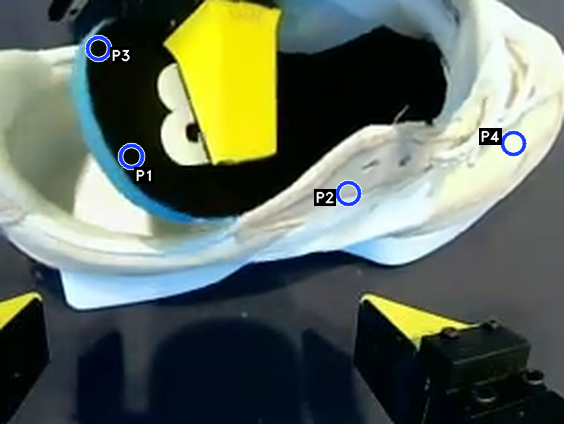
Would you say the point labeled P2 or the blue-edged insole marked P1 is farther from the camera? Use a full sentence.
Between the blue-edged insole marked P1 and the point labeled P2, the one that lies farther from the camera is the point labeled P2.

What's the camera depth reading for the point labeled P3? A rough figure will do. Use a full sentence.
The z-distance from the camera to the point labeled P3 is 94 millimeters.

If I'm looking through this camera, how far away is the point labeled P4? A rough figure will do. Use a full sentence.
The point labeled P4 lies at roughly 170 millimeters from the camera.

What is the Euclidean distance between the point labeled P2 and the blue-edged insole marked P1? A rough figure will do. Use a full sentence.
The straight-line distance between the point labeled P2 and the blue-edged insole marked P1 is 58 millimeters.

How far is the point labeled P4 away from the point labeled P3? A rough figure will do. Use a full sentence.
The vector from the point labeled P4 to the point labeled P3 has a length of 166 millimeters.

